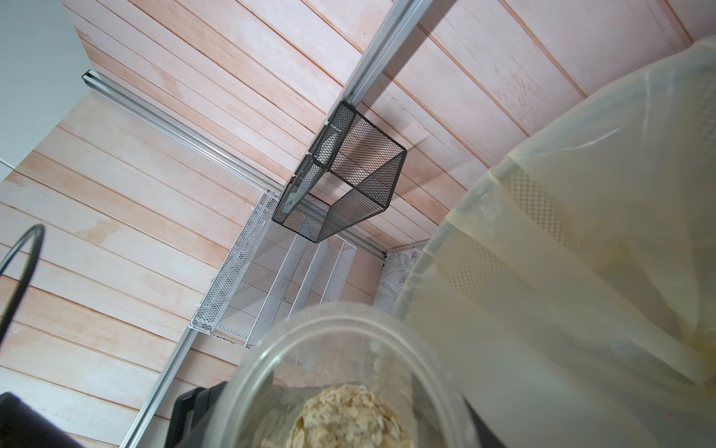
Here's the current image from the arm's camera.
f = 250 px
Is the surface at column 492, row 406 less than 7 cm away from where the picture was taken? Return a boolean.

false

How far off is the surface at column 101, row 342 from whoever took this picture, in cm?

55.7 cm

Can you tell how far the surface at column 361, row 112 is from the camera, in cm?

44.3 cm

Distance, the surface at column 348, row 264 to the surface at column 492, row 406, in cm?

56.9 cm

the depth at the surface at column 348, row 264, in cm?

72.8 cm

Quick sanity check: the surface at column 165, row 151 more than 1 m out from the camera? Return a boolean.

false

